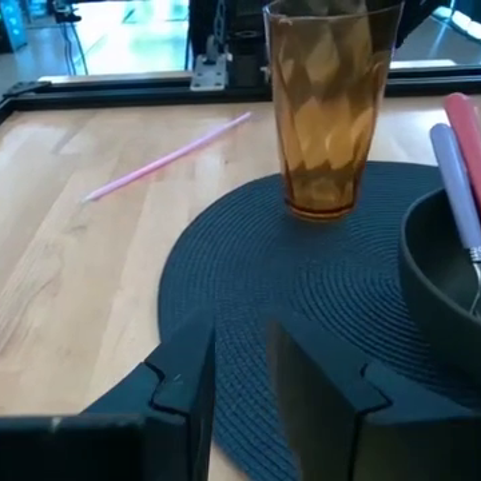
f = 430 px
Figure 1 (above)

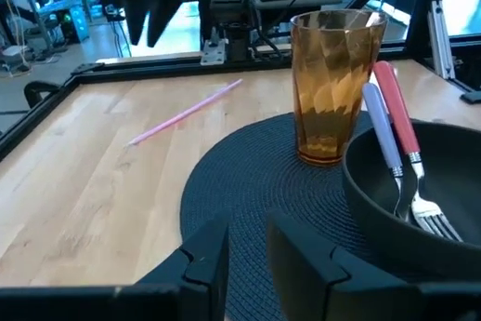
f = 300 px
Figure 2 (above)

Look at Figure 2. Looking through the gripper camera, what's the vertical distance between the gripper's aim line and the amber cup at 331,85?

That's 1.2 inches up, gripper frame.

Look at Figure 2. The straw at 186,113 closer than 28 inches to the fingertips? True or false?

True.

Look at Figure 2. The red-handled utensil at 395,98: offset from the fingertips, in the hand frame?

Roughly 6.2 inches to the right, 0.8 inches up and 7.5 inches forward.

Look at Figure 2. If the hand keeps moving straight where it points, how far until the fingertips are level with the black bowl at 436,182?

Looks like 6.5 inches.

